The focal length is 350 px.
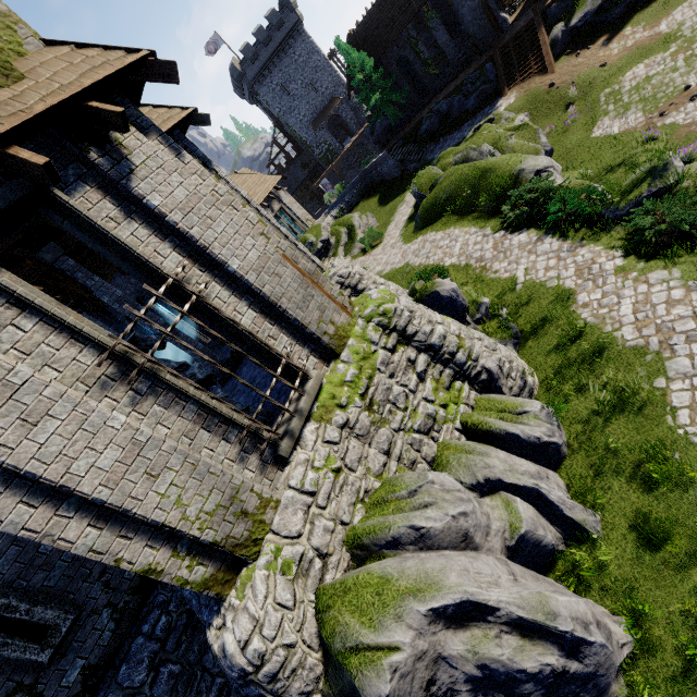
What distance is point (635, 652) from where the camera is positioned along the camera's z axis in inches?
216

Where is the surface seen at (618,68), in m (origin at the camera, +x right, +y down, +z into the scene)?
(15.46, -16.08, 19.98)

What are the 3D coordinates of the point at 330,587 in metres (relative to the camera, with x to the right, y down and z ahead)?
(-0.26, 3.47, 5.06)

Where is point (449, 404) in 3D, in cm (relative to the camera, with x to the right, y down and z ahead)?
(233, 130, 805)

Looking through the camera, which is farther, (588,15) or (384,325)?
(588,15)

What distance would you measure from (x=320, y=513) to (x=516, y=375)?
615cm

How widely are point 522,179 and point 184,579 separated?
56.6ft

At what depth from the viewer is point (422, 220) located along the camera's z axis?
19.7 m

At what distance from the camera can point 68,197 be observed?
15.8ft

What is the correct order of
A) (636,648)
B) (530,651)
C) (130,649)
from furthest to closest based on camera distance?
(130,649) → (636,648) → (530,651)

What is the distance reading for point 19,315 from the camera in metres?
4.30

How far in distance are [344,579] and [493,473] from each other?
3.55 meters

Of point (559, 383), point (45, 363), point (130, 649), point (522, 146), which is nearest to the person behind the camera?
point (45, 363)

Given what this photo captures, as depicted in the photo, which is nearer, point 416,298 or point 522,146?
point 416,298

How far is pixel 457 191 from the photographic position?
1756cm

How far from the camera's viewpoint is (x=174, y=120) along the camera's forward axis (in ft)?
29.6

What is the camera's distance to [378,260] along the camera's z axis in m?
21.7

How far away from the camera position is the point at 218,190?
21.3 ft

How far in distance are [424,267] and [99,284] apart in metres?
13.0

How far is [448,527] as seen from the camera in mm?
5684

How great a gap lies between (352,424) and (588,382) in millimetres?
6128

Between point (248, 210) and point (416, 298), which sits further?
point (416, 298)

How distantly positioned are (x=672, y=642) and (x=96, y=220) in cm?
1061
